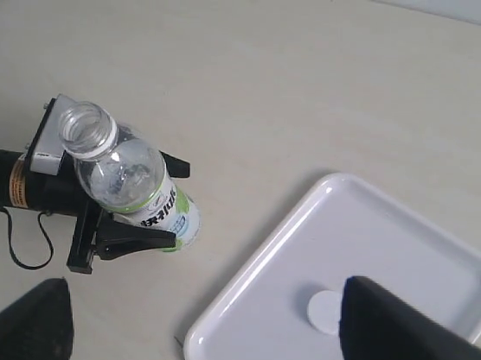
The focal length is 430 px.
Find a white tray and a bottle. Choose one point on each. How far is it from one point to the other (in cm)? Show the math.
White tray: pixel (254, 351), depth: about 42.2 cm
Bottle: pixel (122, 173), depth: about 29.9 cm
Offset in the image plane: about 20.2 cm
Depth offset = 42.2 - 29.9 = 12.3 cm
Total distance = sqrt(offset in the image plane^2 + depth offset^2) = sqrt(20.2^2 + 12.3^2) = 23.7 cm
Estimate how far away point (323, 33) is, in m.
0.558
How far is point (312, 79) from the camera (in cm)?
53.4
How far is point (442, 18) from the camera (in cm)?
51.8
